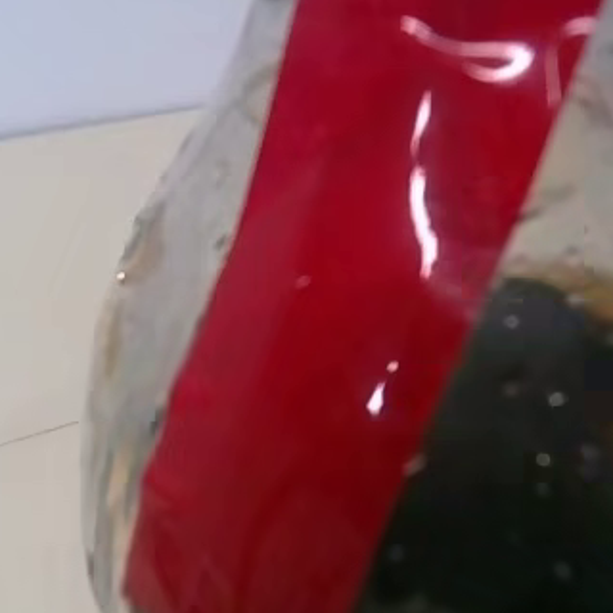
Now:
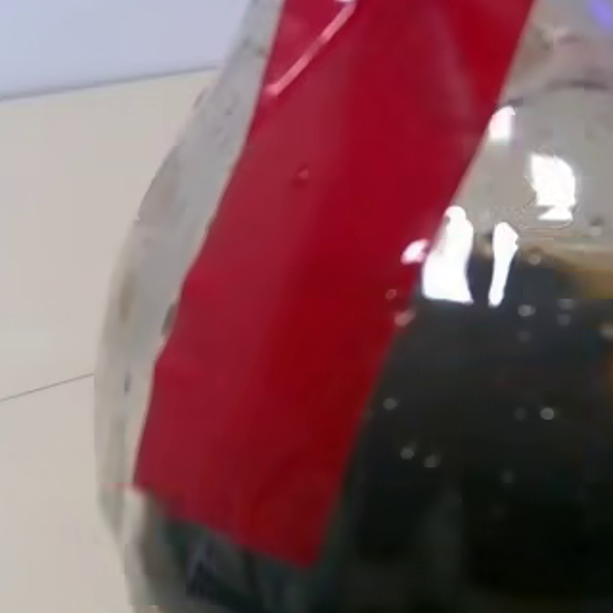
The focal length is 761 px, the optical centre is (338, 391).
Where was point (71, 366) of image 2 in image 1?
[58, 413]
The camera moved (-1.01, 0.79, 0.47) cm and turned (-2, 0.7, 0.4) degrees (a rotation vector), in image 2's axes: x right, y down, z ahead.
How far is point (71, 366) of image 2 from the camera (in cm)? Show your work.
Same point in image 1: (58, 413)
Lens distortion: small
Corrected for the turn = (58, 413) rotated by (2, -0.7, -0.4) degrees = (48, 388)
Disparity in x = 48 - 71 = -23 px
Pixels from centre = 48 - 338 = -290 px
Depth = (focal length × move right - pixels from centre × move ahead) / disparity = (761 × (-1.01) - (-290) × 0.47) / (-23) = (-768.61 - (-136.3)) / (-23) = -632.31 / (-23) = 27.5 cm
